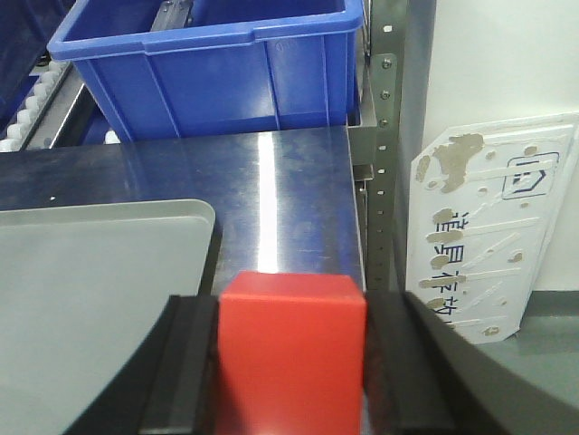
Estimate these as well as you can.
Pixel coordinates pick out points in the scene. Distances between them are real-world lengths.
- point column 136, row 295 to point column 99, row 271 straight line: 5 cm
- distance between point column 438, row 94 and point column 494, row 223: 34 cm
- less depth (point column 371, row 158 vs point column 438, row 94): point column 371, row 158
- point column 22, row 414 range from camera: 33 cm
- camera range to point column 494, row 223: 94 cm
- point column 99, row 271 observed depth: 42 cm
- camera depth of point column 136, row 295: 40 cm
